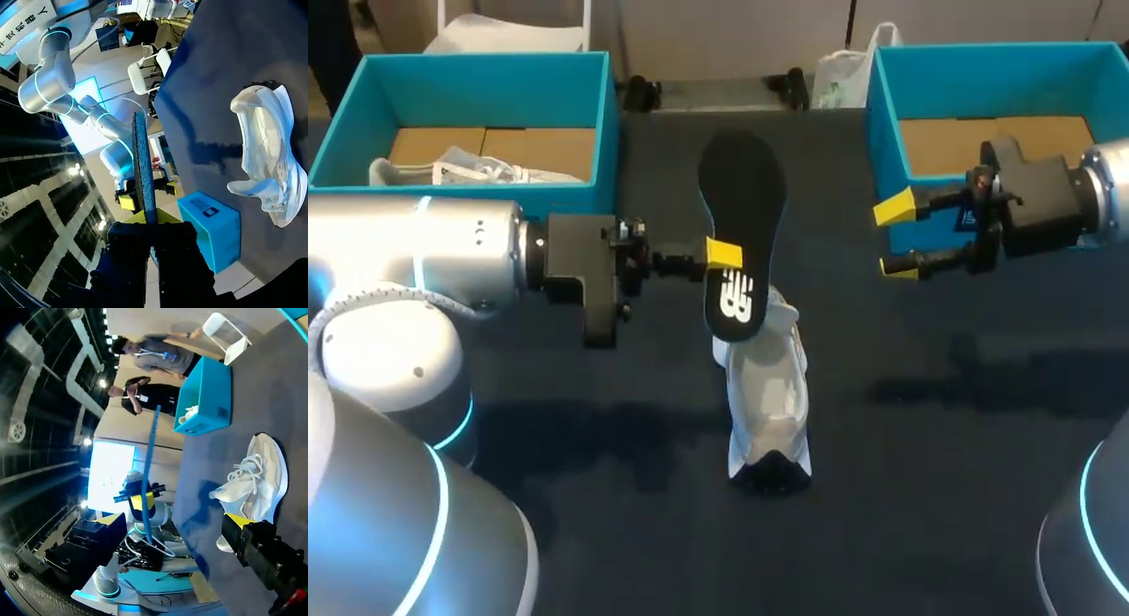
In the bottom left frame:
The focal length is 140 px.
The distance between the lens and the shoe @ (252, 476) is 20 cm.
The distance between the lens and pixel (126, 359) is 193 cm.
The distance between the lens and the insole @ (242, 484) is 21 cm.
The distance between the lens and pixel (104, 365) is 496 cm.
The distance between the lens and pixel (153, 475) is 213 cm.
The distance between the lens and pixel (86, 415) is 538 cm.
